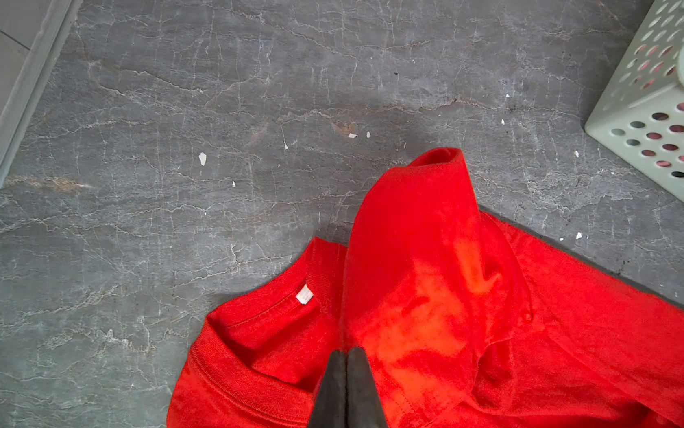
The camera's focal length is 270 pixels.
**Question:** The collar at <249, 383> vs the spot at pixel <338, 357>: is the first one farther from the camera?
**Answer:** yes

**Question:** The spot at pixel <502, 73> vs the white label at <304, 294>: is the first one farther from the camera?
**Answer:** yes

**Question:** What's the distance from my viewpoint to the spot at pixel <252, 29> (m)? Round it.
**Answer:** about 0.25 metres

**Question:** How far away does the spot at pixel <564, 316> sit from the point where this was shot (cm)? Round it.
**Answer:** about 22 centimetres

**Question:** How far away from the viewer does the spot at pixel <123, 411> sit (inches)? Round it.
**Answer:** about 8 inches

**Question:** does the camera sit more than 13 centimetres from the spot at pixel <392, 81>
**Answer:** yes

